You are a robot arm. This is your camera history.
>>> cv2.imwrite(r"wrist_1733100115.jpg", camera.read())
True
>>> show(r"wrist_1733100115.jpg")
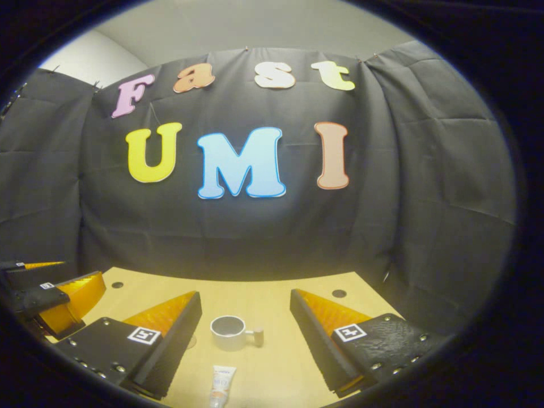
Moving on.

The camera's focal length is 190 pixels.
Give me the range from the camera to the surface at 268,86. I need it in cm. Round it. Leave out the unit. 65
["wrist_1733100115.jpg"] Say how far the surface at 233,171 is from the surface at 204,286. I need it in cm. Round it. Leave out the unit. 51
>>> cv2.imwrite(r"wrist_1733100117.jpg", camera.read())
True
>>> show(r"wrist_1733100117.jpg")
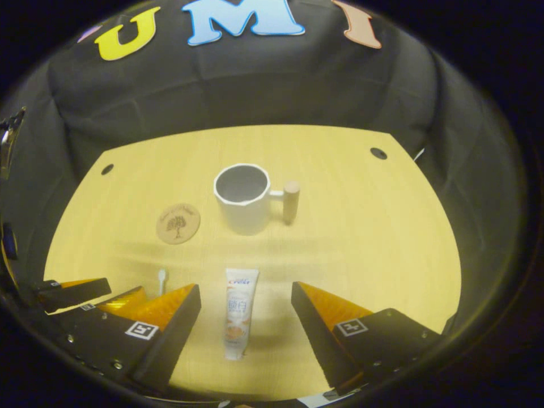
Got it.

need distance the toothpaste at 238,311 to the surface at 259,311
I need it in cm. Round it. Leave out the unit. 3
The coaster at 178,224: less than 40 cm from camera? Yes.
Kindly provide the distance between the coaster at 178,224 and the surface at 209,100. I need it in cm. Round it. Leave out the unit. 45
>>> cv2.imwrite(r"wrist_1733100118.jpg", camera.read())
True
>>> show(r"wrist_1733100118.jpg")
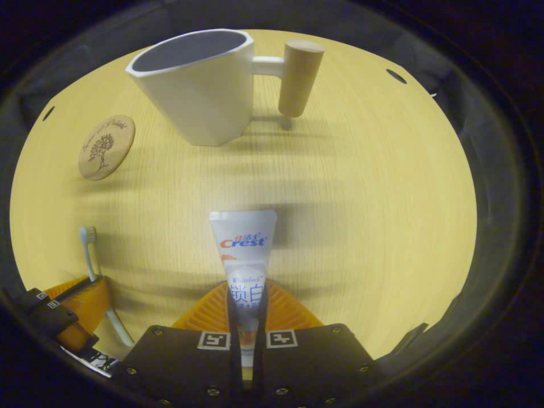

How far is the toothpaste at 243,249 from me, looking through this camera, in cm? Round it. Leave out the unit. 11
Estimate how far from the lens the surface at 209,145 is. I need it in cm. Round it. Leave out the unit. 14
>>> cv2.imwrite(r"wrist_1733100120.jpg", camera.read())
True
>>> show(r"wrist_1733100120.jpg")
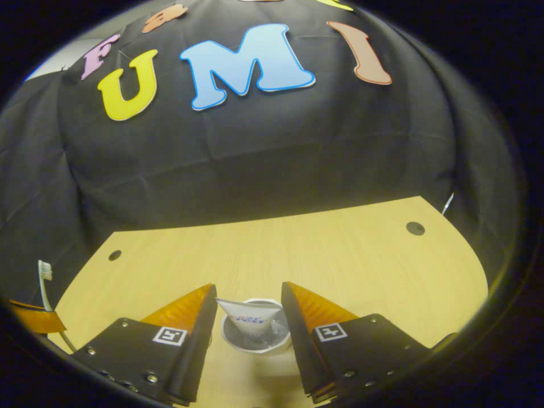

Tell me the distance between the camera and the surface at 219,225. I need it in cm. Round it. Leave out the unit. 51
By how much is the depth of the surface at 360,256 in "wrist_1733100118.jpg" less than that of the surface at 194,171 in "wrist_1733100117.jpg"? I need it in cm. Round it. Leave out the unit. 23
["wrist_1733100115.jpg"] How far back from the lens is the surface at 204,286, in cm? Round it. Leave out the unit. 57
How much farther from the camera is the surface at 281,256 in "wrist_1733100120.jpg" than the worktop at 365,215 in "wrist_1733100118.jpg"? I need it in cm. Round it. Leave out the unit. 22
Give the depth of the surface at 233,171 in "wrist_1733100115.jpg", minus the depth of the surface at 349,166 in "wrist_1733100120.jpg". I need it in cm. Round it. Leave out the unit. 18
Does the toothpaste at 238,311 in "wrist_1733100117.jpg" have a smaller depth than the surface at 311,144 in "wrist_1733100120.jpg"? Yes.
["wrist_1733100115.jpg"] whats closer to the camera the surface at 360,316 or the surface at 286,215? surface at 360,316
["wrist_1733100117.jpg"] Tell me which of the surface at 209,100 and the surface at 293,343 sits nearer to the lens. surface at 293,343
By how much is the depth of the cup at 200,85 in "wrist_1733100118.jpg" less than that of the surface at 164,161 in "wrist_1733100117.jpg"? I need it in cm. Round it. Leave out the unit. 34
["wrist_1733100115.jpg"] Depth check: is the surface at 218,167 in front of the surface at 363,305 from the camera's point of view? No.
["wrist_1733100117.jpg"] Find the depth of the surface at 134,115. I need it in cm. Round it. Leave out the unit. 45
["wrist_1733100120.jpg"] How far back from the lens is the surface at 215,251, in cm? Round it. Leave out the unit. 41
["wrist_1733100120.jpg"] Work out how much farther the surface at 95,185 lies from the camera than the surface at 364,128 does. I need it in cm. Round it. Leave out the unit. 7
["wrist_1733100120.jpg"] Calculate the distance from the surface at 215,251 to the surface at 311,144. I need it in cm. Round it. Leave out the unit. 40
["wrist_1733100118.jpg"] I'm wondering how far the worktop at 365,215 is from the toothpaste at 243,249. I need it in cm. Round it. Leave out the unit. 12
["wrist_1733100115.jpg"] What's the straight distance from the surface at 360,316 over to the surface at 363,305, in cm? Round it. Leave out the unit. 53
